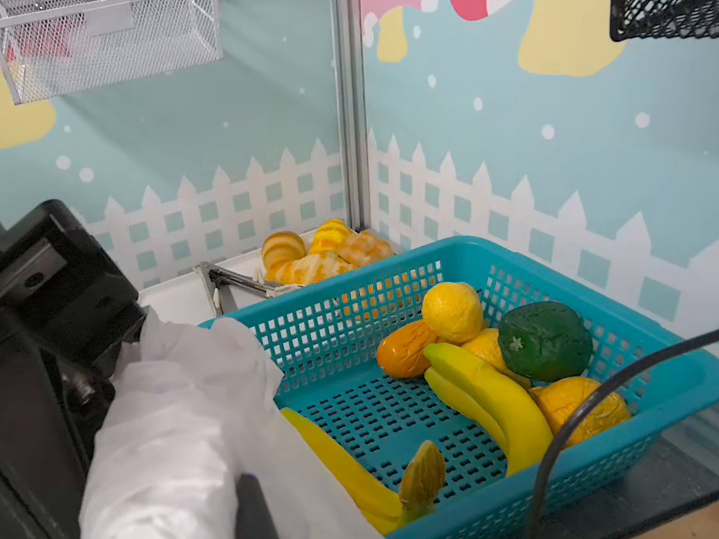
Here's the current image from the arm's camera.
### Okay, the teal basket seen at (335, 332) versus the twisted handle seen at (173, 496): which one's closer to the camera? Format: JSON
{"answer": "twisted handle"}

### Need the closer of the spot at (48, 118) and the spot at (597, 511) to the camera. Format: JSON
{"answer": "spot at (597, 511)"}

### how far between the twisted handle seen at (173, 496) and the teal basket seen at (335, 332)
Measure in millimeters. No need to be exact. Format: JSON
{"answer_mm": 461}

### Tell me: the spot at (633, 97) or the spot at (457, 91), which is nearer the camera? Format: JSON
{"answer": "spot at (633, 97)"}

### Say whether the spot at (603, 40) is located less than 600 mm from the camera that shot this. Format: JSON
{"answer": true}

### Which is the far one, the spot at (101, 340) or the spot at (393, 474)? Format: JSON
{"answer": "spot at (393, 474)"}

